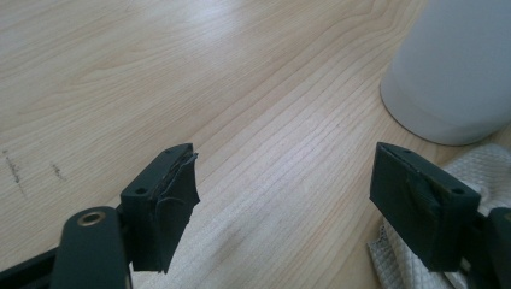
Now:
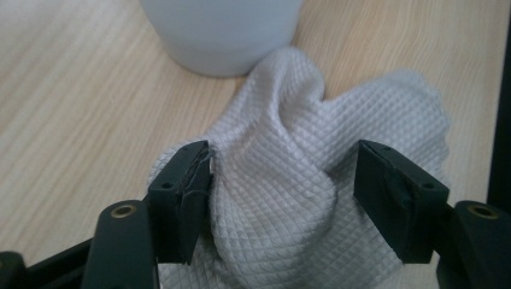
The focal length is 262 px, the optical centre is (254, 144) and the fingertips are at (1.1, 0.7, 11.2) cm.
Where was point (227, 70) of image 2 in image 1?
[435, 136]
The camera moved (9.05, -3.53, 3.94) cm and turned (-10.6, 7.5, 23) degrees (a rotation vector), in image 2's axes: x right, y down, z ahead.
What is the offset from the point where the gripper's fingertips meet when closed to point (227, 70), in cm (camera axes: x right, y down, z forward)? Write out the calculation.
In image 1: (435, 136)
Lens distortion: small
With the camera's turn undone = (435, 136) rotated by (10.6, -7.5, -23) degrees = (370, 28)
Shift in x = 370 - 227 = 143 px
Pixels from centre = 370 - 254 = 116 px
Depth = (focal length · move right - pixels from centre · move ahead) / shift = (262 · 9.05 - 116 · 3.94) / 143 = (2371.1 - 457.04) / 143 = 1914.06 / 143 = 13.4 cm
Right of the camera = (x - centre x) · depth / focal length = (227 - 254) · 13.4 / 262 = -1.4 cm
Down from the camera = (y - centre y) · depth / focal length = (70 - 144) · 13.4 / 262 = -3.8 cm
Offset = (right, down, depth) - fingertips = (-1.4, -3.8, 13.4) - (1.1, 0.7, 11.2) = (-2.5, -4.5, 2.2) cm
Would the fingertips close on that exact spot? no
